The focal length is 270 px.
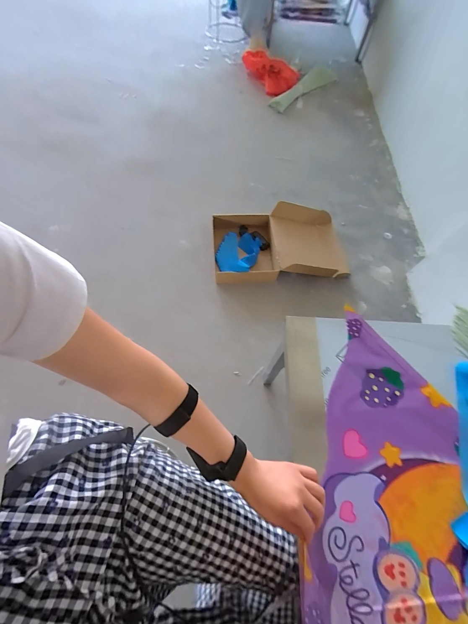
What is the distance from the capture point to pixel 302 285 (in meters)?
1.141

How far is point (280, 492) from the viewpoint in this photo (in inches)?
14.77

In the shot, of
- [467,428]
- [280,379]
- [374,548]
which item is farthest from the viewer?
[280,379]

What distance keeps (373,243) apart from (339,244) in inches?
6.17

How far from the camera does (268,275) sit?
3.673 ft

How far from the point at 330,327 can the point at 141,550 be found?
0.475 meters

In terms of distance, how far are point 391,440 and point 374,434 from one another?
0.092 ft

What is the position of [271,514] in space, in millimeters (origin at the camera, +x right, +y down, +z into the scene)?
(53, 285, 375)

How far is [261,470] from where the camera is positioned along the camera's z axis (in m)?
0.395

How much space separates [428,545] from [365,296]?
0.905 meters

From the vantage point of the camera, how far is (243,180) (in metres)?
1.352

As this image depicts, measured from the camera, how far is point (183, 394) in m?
0.351

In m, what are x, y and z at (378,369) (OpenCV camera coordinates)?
(0.286, 0.113, 0.527)

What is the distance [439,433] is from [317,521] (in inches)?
11.10

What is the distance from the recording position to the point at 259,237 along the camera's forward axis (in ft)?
4.072

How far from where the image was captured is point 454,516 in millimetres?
426

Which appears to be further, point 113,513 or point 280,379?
point 280,379

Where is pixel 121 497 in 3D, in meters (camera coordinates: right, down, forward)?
(-0.143, 0.237, 0.340)

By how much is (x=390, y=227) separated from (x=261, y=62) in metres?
1.547

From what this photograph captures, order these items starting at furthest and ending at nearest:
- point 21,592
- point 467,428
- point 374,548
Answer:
point 467,428, point 374,548, point 21,592

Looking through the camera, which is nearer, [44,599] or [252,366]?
[44,599]

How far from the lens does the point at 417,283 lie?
118.9 centimetres

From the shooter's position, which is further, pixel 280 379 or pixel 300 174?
pixel 300 174
